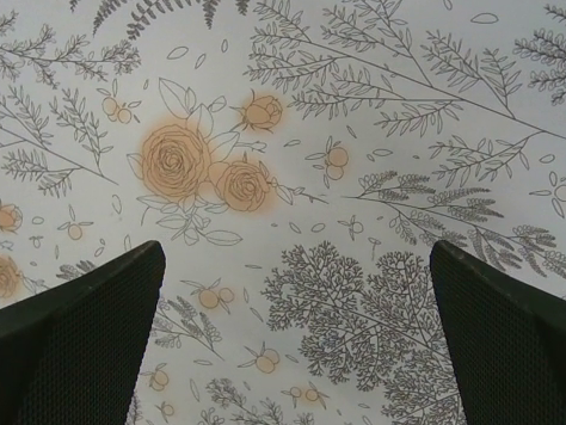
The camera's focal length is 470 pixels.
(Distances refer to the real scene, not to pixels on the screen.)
The distance of point [301, 56] from point [246, 36] is about 3 cm.
The real-world distance between point [171, 153] and point [354, 300] is approximately 12 cm.
The real-world distance between point [251, 314] and point [411, 300] is approximately 9 cm.
From the look of it, point [171, 153] is 26 cm from the camera.
Point [245, 412] is at a depth of 27 cm.
From where the picture was taken, point [411, 300] is about 24 cm away.
